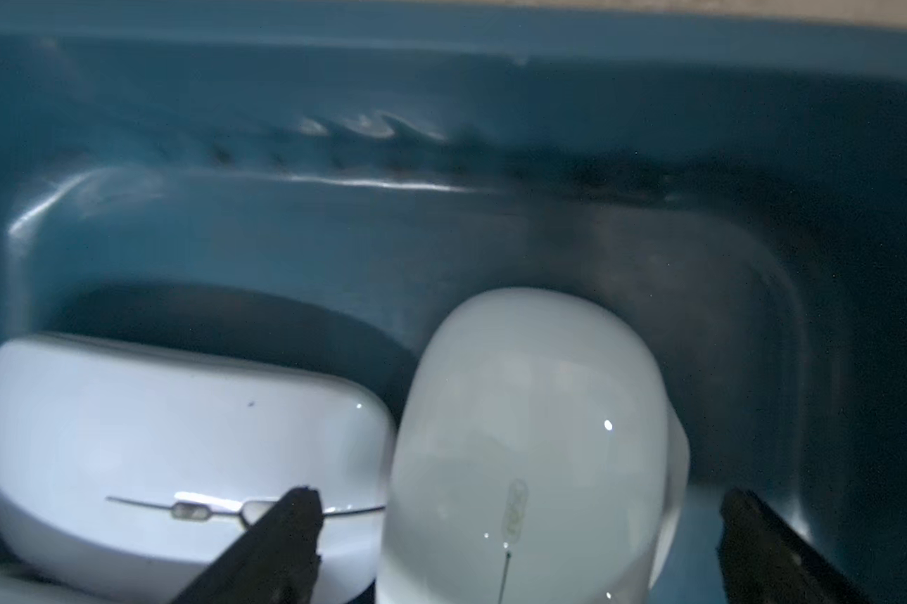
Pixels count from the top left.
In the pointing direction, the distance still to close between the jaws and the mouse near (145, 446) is 1.5 cm.
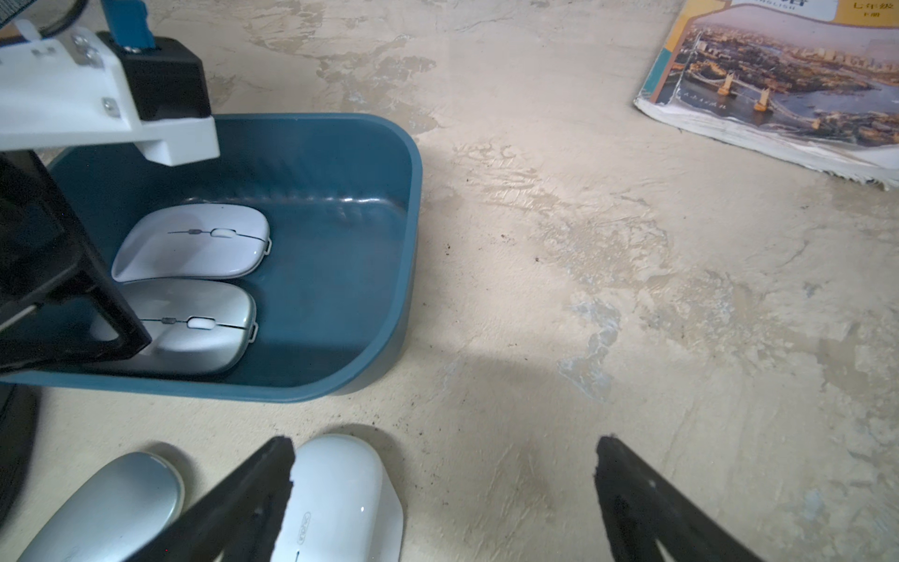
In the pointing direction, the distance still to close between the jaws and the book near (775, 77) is 25.0 cm.
